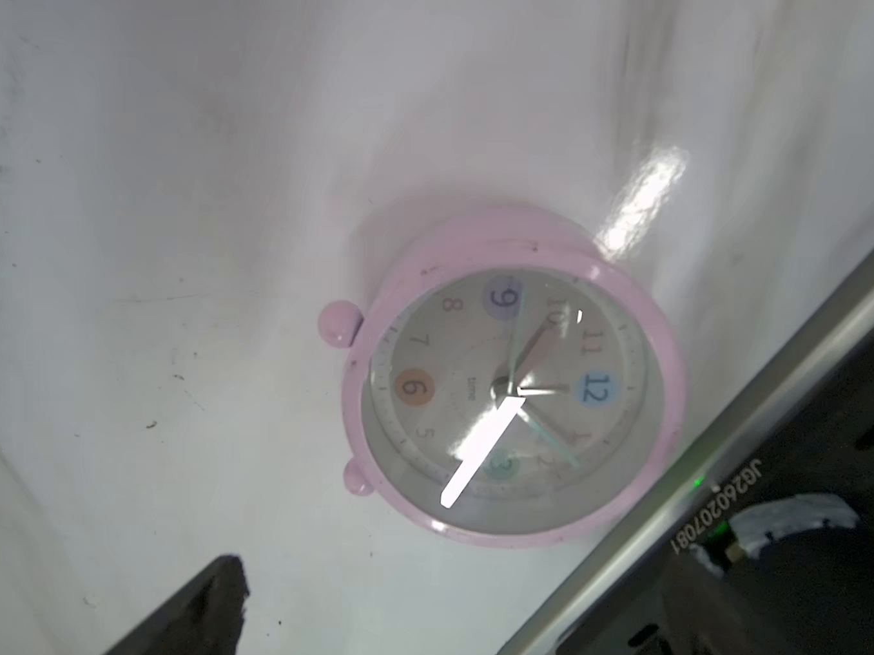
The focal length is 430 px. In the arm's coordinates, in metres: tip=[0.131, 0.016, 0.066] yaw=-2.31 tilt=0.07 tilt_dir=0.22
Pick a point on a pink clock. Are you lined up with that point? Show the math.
Pink clock: pixel (515, 380)
Going straight down, the gripper lands at: (462, 461)
Error right in the image ~ 0.014 m
Error up in the image ~ 0.023 m
Image right, in the arm's axes = (cos(yaw), sin(yaw)) = (cos(-2.31), sin(-2.31)) = (-0.674, -0.739)
Image up, in the arm's axes = (-sin(yaw), cos(yaw)) = (0.739, -0.674)
Move = error right * image right + error up * image up = 0.014 * (-0.674, -0.739) + 0.023 * (0.739, -0.674) = (0.008, -0.026) m
Target = tip + move = (0.131, 0.016) + (0.008, -0.026) = (0.139, -0.010) m
Length of the move = sqrt(0.008**2 + (-0.026)**2) = 0.027 m
Lined up (within 0.02 m)? 0.027 >= 0.02, so no
